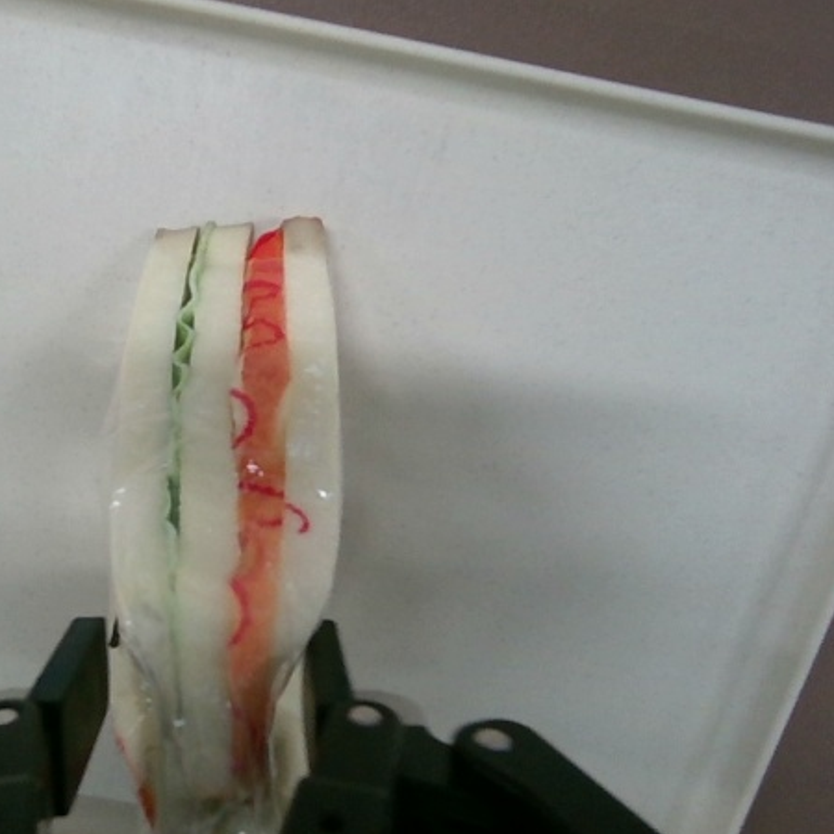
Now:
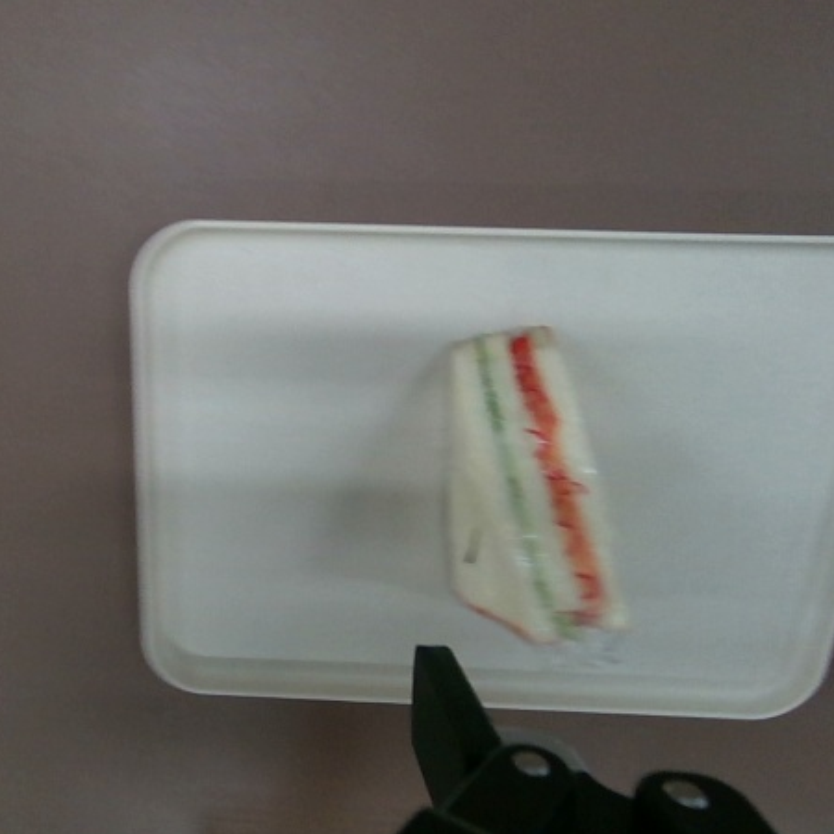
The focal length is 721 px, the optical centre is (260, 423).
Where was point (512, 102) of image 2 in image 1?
out of view
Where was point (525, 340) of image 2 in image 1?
[277, 237]
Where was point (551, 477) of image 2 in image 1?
[249, 486]
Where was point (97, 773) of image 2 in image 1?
out of view
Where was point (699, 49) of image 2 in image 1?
out of view
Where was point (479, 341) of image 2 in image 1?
[200, 234]
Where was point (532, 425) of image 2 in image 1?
[245, 385]
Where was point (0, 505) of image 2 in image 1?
out of view
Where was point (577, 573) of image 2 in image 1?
[238, 702]
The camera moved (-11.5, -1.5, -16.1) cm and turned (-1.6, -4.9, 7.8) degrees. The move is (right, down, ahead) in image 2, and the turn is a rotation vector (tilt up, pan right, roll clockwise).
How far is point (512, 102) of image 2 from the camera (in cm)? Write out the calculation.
In image 1: out of view, so can't triangulate
Depth ≈ 32.7 cm
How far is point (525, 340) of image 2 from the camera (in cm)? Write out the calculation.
In image 1: (277, 237)
Lens distortion: small
With the camera's turn undone = (277, 237) rotated by (1.6, 4.9, -7.8) degrees = (312, 210)
Shift in x = 312 − 525 = -213 px
Pixels from centre = 312 − 260 = 52 px
Depth = (focal length × move right − pixels from centre × move ahead) ÷ shift = (721 × (-11.5) − 52 × (-16.1)) ÷ (-213) = (-8291.5 − (-837.2)) ÷ (-213) = -7454.3 ÷ (-213) = 35.0 cm
